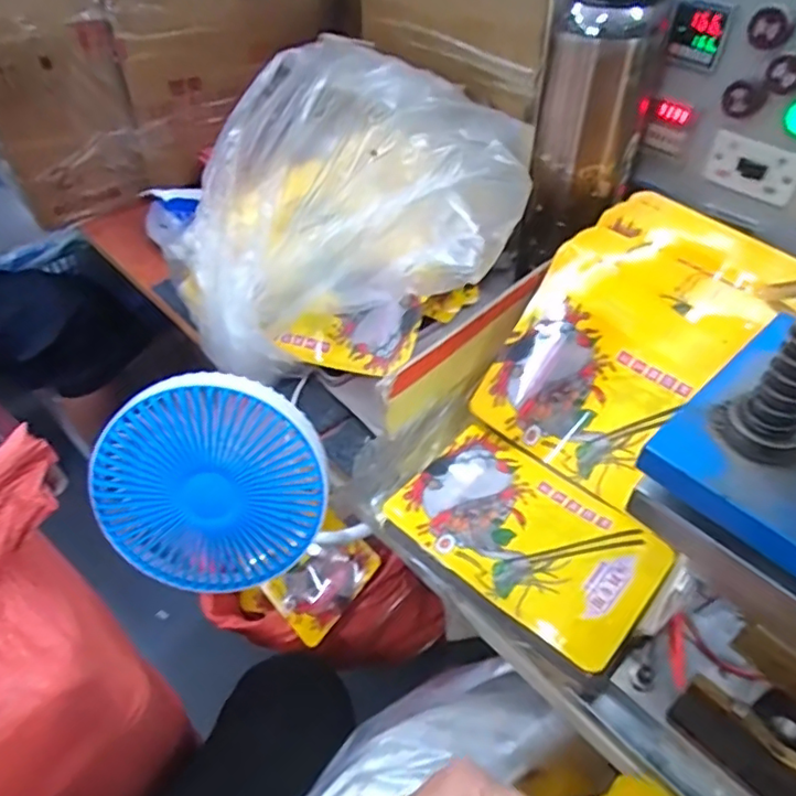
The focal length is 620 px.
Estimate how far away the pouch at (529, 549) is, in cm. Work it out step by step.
Endpoints: (428, 466), (638, 621)
True size: about 18.5 cm
Size in the image = sqrt((638 - 428)^2 + (621 - 466)^2) = 261 px
Distance from the camera = focal length * true size / size in the image = 620 * 18.5 / 261 = 43.9 cm
